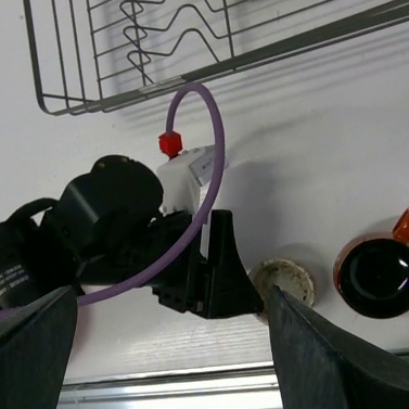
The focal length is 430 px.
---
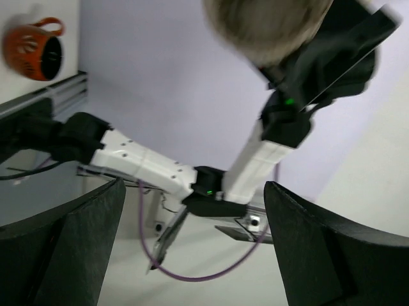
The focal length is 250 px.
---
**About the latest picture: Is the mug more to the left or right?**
Left

